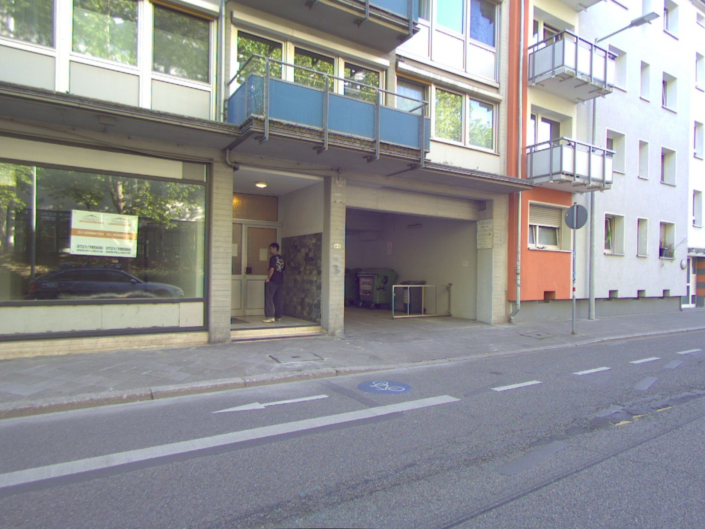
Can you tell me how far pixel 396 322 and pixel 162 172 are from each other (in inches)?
255

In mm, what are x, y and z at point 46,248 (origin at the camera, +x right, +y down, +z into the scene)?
(-13119, -640, 17917)

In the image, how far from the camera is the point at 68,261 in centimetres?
1835

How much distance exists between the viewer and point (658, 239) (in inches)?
703

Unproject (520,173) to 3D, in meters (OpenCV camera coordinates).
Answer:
(4.79, -2.49, 12.77)

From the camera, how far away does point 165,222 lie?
449 inches

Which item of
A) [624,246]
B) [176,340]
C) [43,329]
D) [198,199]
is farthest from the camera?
[624,246]

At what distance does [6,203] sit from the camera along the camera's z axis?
408 inches

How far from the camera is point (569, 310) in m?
14.5

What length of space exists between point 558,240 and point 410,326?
6628 millimetres

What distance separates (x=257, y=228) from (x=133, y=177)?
3924mm

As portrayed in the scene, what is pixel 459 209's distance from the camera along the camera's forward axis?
12475 mm

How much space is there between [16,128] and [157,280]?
661cm

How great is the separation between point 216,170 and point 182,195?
183 centimetres

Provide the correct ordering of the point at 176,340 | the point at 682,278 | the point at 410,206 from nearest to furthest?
1. the point at 176,340
2. the point at 410,206
3. the point at 682,278

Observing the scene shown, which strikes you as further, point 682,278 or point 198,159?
point 682,278

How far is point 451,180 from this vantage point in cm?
1104

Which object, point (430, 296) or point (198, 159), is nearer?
point (198, 159)

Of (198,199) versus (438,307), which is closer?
(198,199)

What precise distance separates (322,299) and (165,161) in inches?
163

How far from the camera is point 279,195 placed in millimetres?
11437

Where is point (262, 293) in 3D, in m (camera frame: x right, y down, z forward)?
(-2.05, 0.62, 9.71)

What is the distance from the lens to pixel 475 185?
1188 cm
